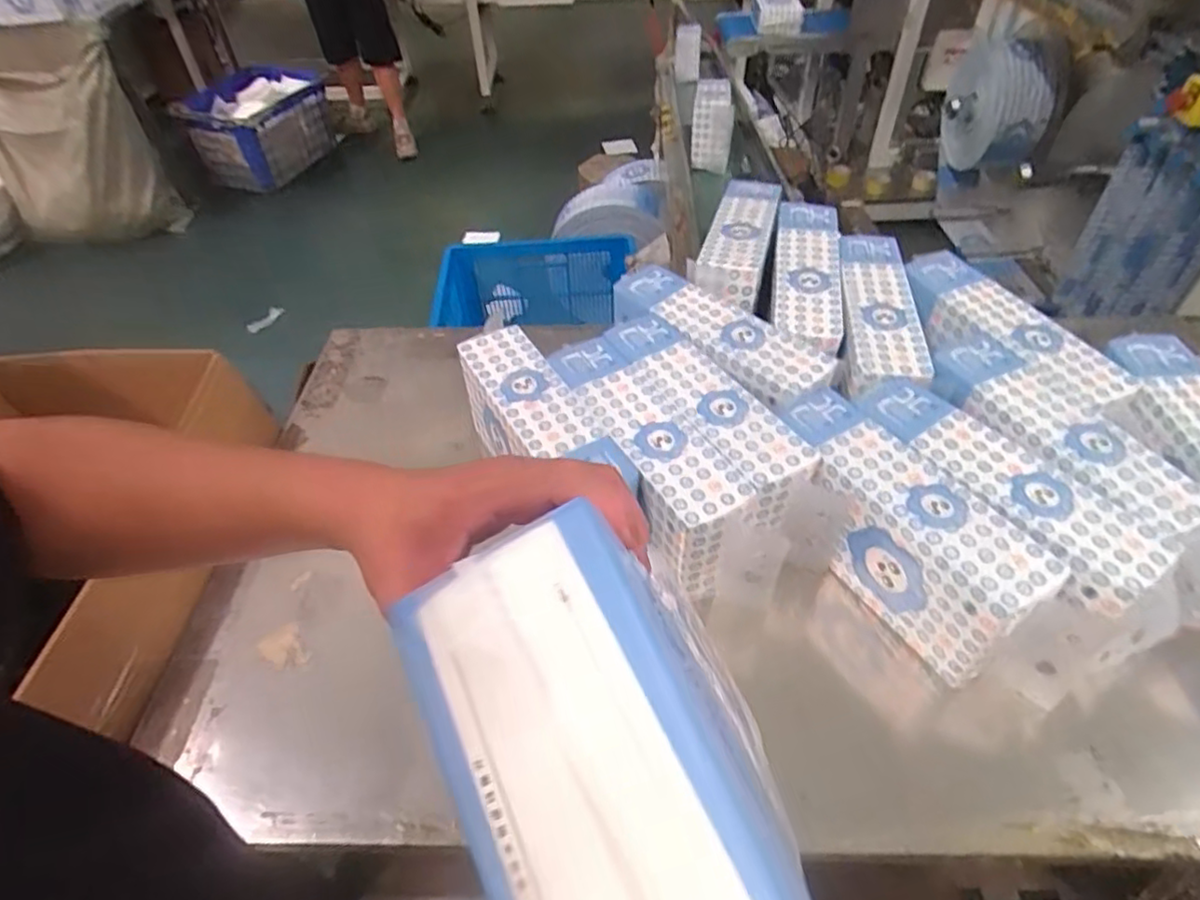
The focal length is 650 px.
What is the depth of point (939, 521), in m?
0.673
